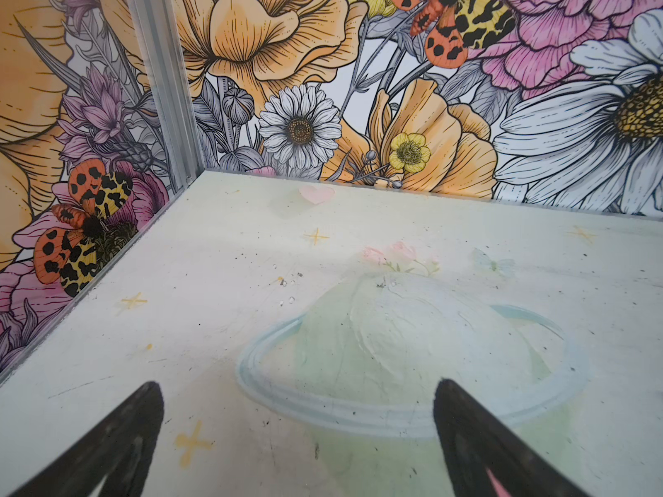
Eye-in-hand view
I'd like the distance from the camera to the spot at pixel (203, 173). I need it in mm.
Around 425 mm

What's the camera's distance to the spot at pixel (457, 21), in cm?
Around 33.4 cm

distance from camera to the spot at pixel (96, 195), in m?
Around 0.300 m

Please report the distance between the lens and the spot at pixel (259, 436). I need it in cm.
Around 18.0 cm

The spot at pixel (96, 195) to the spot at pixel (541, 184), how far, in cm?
Around 59.9 cm

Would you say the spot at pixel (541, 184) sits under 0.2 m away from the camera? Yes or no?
No

